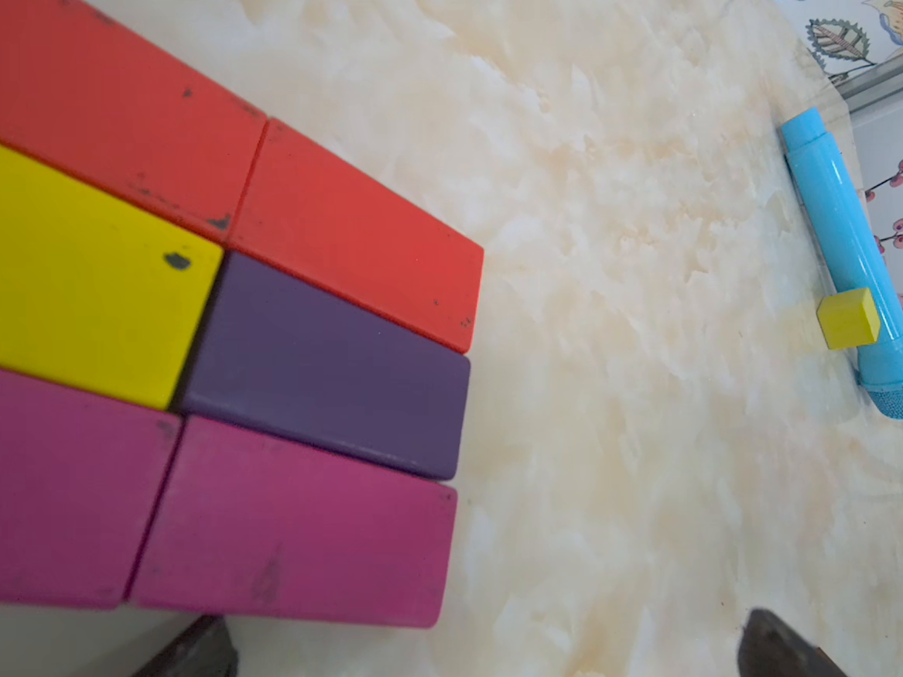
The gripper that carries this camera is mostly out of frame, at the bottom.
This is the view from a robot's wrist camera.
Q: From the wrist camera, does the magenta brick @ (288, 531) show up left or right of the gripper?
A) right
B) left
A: B)
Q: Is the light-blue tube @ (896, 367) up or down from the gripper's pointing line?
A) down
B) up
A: A)
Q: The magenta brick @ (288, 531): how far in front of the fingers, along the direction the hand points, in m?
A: 0.009 metres
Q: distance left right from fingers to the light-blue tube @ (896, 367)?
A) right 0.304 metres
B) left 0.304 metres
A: A)
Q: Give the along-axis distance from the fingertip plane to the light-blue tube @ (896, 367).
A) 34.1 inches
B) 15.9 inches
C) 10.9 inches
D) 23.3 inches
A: C)
